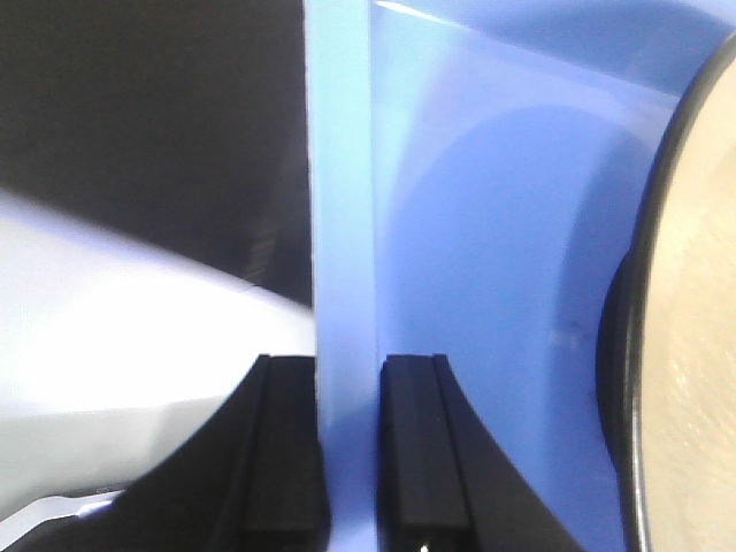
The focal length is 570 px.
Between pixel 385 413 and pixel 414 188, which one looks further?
pixel 414 188

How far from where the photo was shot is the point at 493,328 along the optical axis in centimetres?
17.4

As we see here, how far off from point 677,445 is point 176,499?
14.6 centimetres

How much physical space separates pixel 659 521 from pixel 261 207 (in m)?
0.242

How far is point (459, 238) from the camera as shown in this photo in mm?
176

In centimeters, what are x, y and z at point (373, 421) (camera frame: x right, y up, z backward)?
(0.3, -2.9, -9.8)

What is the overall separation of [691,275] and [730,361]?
2.7cm

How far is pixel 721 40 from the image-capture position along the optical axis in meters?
0.191

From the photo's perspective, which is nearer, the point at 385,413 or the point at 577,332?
the point at 385,413

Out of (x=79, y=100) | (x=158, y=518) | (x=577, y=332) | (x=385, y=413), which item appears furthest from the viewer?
(x=79, y=100)

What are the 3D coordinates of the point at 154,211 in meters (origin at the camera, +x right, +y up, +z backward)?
(-0.112, 0.023, -0.320)

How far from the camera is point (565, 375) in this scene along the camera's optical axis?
0.586 feet

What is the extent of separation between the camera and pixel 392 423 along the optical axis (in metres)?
0.087

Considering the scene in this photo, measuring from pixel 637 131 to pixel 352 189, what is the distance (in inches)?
5.46

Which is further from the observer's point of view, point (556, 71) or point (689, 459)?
point (556, 71)

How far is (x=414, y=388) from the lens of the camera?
96 millimetres

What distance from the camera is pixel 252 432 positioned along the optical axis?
8.3 cm

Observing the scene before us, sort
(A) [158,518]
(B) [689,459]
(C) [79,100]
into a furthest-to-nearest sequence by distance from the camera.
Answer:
(C) [79,100] → (B) [689,459] → (A) [158,518]

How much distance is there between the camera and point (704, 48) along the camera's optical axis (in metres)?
0.196

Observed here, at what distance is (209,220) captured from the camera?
324mm

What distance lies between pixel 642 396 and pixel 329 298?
0.252 feet

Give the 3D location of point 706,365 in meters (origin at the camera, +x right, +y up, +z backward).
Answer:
(0.105, -0.034, -0.170)

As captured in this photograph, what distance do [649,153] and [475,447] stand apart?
16.5 centimetres
